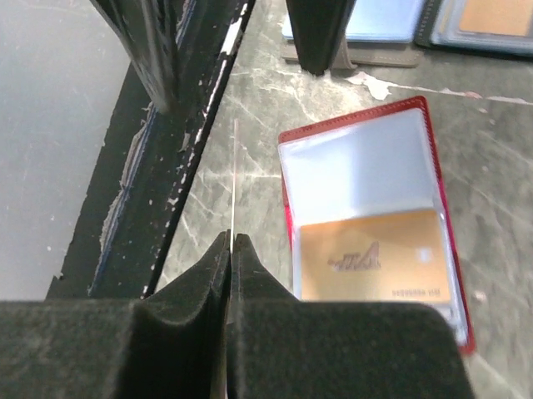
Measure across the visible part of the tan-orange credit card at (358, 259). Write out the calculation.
Physical size ≈ 8.5 cm
Opposite edges: (301, 261), (445, 256)
Size in the image = √((445 - 301)² + (261 - 256)²) = 144 px
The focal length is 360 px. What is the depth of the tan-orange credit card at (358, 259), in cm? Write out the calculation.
Depth = focal length × physical size / size in the image = 360 × 8.5 / 144 = 21.2 cm
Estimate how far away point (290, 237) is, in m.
0.259
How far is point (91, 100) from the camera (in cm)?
39.6
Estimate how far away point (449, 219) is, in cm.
21.5
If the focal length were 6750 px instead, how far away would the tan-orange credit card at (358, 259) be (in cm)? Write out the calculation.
Depth = focal length × physical size / size in the image = 6750 × 8.5 / 144 = 398.4 cm
